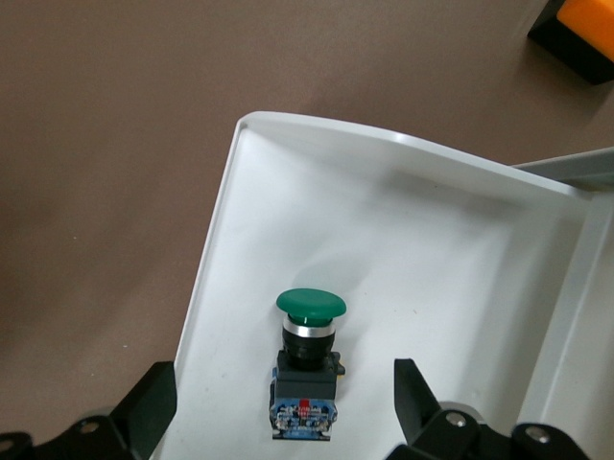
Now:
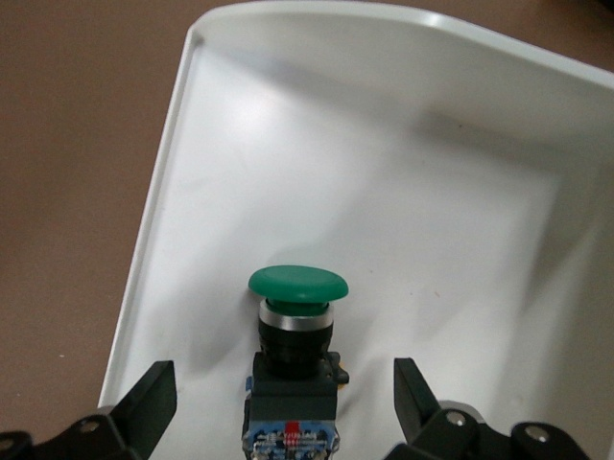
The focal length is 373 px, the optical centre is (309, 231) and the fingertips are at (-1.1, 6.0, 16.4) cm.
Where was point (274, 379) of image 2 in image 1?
[292, 369]
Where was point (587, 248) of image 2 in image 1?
[535, 276]
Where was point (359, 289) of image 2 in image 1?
[356, 306]
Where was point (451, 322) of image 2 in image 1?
[426, 333]
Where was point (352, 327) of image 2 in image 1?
[349, 334]
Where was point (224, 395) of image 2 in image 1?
[256, 379]
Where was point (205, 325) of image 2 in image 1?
[243, 329]
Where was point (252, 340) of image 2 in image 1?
[277, 341]
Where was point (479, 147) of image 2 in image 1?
[449, 201]
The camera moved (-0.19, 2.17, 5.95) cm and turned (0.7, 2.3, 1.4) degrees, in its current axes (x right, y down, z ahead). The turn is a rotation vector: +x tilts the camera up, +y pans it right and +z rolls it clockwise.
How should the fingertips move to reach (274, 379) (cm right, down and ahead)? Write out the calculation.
Match in image 1: (292, 369)
Lens distortion: small
With the camera's turn undone = (292, 369) rotated by (-0.7, -2.3, -1.4) degrees = (280, 375)
Shift in x = 280 − 274 = 6 px, too small to triangulate
Depth by eye ≈ 14.2 cm
Right of the camera = (x − centre x) × depth / focal length = (274 − 309) × 14.2 / 373 = -1.3 cm
Down from the camera = (y − centre y) × depth / focal length = (379 − 231) × 14.2 / 373 = 5.6 cm
Offset = (right, down, depth) − fingertips = (-1.3, 5.6, 14.2) − (-1.1, 6.0, 16.4) = (-0.2, -0.4, -2.2) cm
Between the fingers? yes
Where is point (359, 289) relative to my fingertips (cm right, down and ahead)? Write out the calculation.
Match in image 1: (356, 306)
Lens distortion: small
With the camera's turn undone = (356, 306) rotated by (-0.7, -2.3, -1.4) degrees = (343, 309)
Shift in y = 309 − 289 = 20 px
Pixels from centre = 309 − 231 = 78 px
Depth = (focal length × move down − pixels from centre × move ahead) / shift = (373 × 2.17 − 78 × 5.95) / 20 = (809.41 − 464.1) / 20 = 345.31 / 20 = 17.3 cm
Right of the camera = (x − centre x) × depth / focal length = (359 − 309) × 17.3 / 373 = 2.3 cm
Down from the camera = (y − centre y) × depth / focal length = (289 − 231) × 17.3 / 373 = 2.7 cm
Offset = (right, down, depth) − fingertips = (2.3, 2.7, 17.3) − (-1.1, 6.0, 16.4) = (3.4, -3.3, 0.9) cm
Between the fingers? no
